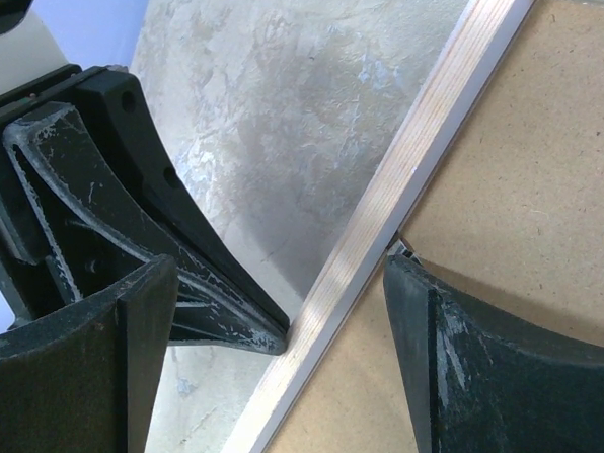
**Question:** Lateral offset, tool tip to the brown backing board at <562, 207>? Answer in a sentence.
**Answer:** With respect to the gripper tips, the lateral displacement of the brown backing board at <562, 207> is 74mm right.

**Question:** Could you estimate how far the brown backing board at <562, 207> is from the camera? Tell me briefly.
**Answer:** The depth of the brown backing board at <562, 207> is 113mm.

